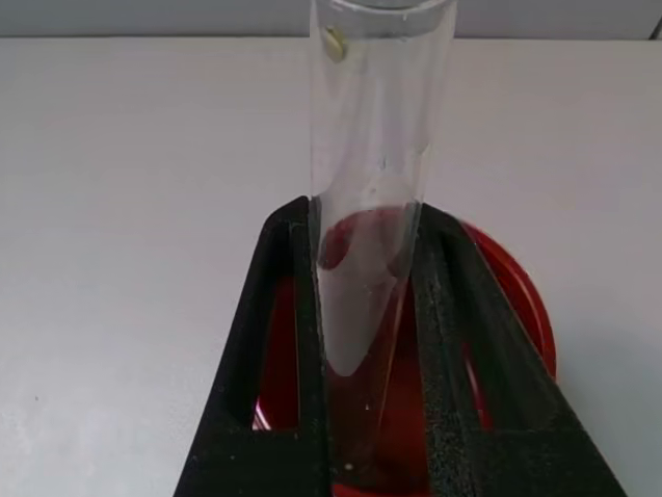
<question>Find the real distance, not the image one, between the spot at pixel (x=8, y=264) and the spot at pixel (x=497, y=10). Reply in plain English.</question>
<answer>The spot at pixel (x=8, y=264) and the spot at pixel (x=497, y=10) sit about 25.5 cm from each other.</answer>
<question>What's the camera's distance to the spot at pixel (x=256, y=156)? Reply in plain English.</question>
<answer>From the viewpoint of this photo, the spot at pixel (x=256, y=156) is 31.5 cm away.</answer>
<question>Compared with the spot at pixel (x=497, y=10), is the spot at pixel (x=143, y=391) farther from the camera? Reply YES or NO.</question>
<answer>NO</answer>
